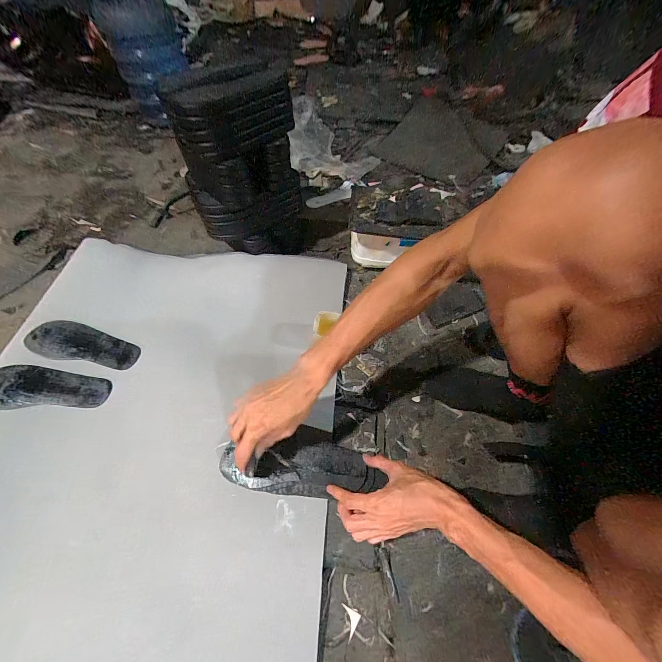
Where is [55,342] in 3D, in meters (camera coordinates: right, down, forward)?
(-0.594, 0.026, 0.626)

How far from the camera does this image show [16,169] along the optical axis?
97.8 centimetres

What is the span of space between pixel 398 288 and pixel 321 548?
0.405m

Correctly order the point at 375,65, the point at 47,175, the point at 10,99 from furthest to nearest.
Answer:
1. the point at 10,99
2. the point at 375,65
3. the point at 47,175

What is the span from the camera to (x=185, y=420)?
557mm

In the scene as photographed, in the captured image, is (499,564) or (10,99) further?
(10,99)

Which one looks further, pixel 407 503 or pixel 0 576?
pixel 0 576

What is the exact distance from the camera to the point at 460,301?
2.333 ft

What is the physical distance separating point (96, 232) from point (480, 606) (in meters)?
1.222

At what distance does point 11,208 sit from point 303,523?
1.275 m

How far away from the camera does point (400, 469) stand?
0.420 m

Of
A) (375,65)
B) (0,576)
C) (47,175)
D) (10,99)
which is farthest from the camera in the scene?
(10,99)

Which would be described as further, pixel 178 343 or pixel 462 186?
pixel 462 186

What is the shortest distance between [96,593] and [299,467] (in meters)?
0.344

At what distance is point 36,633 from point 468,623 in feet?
2.000

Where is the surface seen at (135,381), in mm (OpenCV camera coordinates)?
(-415, 108, 617)

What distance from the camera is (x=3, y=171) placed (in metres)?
0.979

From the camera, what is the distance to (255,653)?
403 millimetres

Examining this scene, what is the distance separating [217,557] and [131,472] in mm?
215

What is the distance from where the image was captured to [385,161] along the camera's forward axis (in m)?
1.157

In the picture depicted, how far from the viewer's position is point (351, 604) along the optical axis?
0.433 meters

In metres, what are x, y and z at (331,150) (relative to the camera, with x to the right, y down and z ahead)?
(0.002, -0.726, 1.169)

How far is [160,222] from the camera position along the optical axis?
35.15 inches
